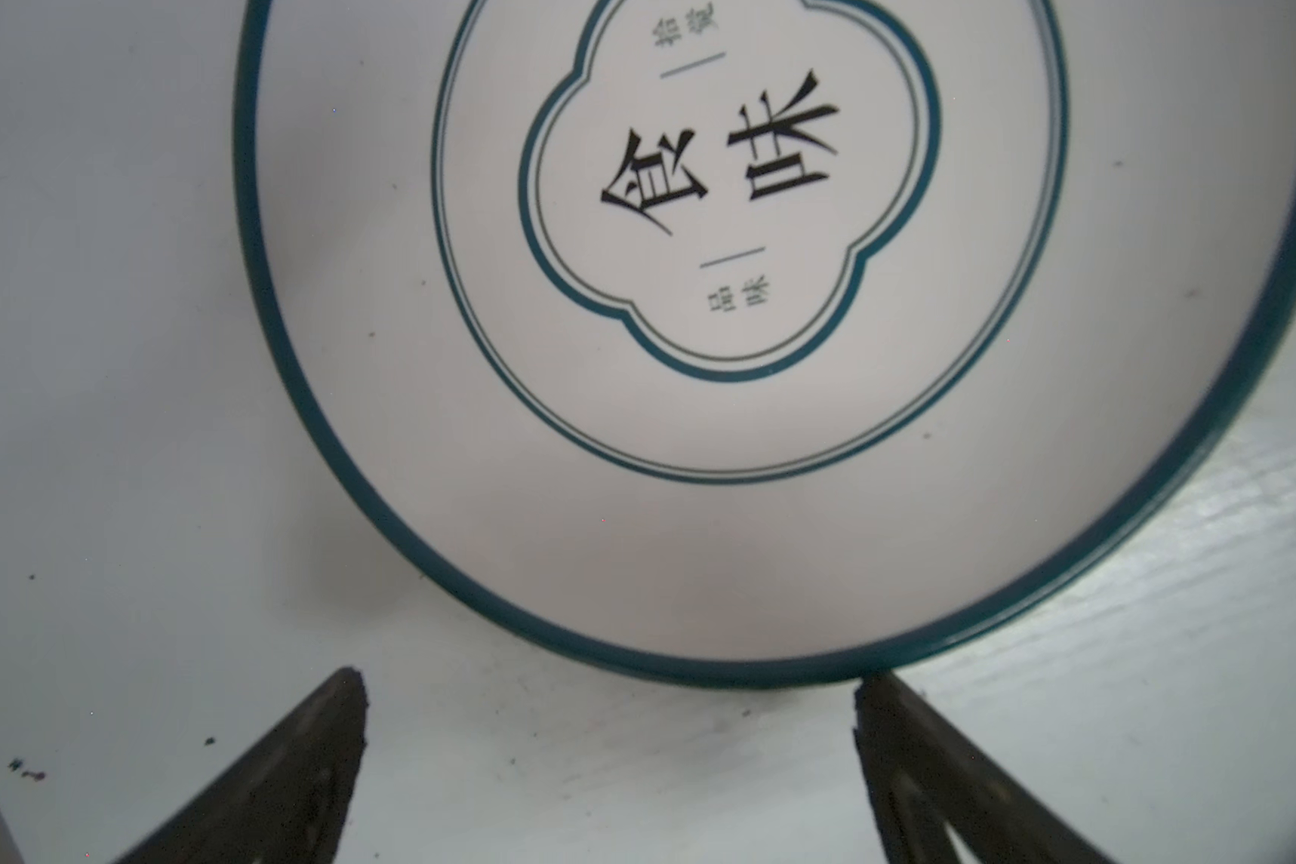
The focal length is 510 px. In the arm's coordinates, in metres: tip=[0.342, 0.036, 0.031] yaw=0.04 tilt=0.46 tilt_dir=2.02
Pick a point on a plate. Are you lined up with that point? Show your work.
Plate: pixel (774, 284)
Spot straight below the gripper: (618, 647)
Gap right in the image ≈ 0.031 m
Gap up in the image ≈ 0.073 m
Image right, in the arm's axes = (cos(yaw), sin(yaw)) = (cos(0.04), sin(0.04)) = (0.999, 0.040)
Image up, in the arm's axes = (-sin(yaw), cos(yaw)) = (-0.040, 0.999)
Move = gap right × image right + gap up × image up = 0.031 × (0.999, 0.040) + 0.073 × (-0.040, 0.999) = (0.028, 0.074) m
Target = tip + move = (0.342, 0.036) + (0.028, 0.074) = (0.370, 0.110) m
Length of the move = √(0.028² + 0.074²) = 0.079 m
Lined up (within 0.02 m)? 0.079 ≥ 0.02, so no
